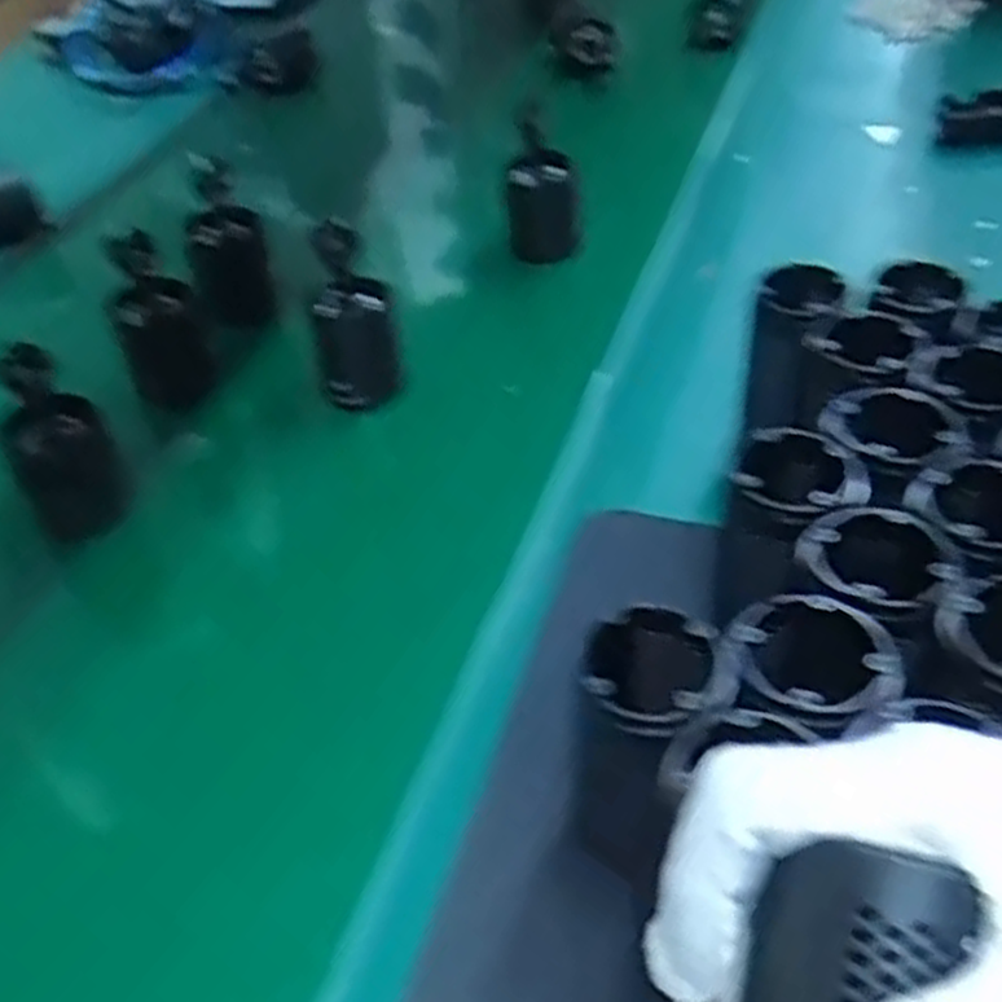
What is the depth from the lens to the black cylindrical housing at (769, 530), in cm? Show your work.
Opposite edges: (865, 468), (717, 621)
Real span across the line of sight ≈ 9.1 cm
Span in the image = √((865 − 717)² + (621 − 468)²) = 213 px
Focal length ≈ 1030 px
Depth = focal length × real span ÷ span in the image = 1030 × 9.1 ÷ 213 = 44.0 cm
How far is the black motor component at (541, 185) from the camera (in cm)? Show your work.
Opposite edges: (534, 106), (549, 265)
Real span across the line of sight ≈ 11.8 cm
Span in the image = √((549 − 534)² + (265 − 106)²) = 160 px
Depth = focal length × real span ÷ span in the image = 1030 × 11.8 ÷ 160 = 76.0 cm
